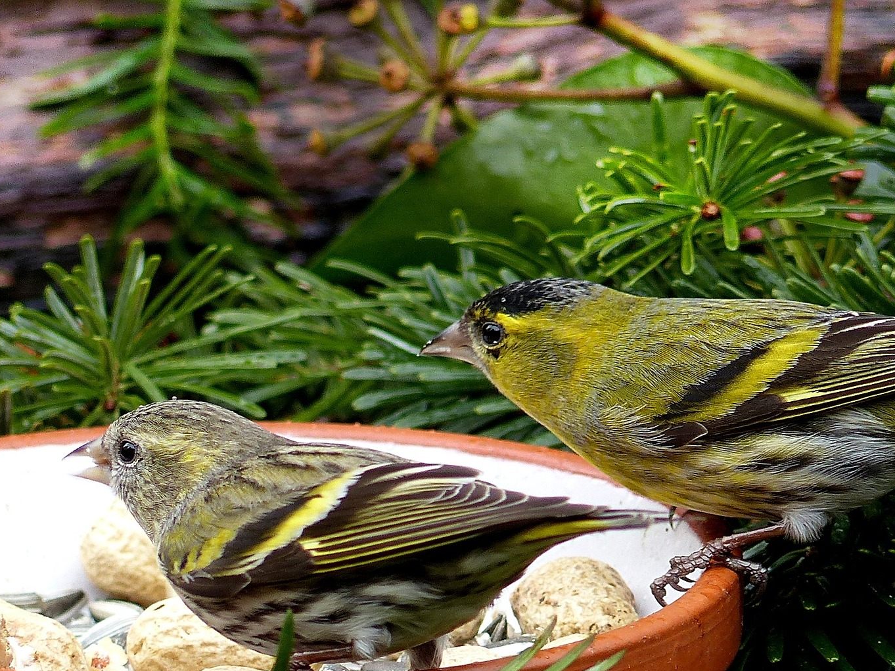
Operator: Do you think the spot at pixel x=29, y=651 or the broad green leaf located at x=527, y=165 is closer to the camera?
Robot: The spot at pixel x=29, y=651
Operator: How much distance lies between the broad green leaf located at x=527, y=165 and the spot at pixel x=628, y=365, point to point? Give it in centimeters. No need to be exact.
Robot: Approx. 7 centimeters
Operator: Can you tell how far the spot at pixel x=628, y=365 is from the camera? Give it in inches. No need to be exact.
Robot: Approx. 14 inches
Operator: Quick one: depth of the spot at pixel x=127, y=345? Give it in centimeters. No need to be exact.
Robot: Approx. 36 centimeters
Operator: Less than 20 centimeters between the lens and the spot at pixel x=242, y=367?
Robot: No
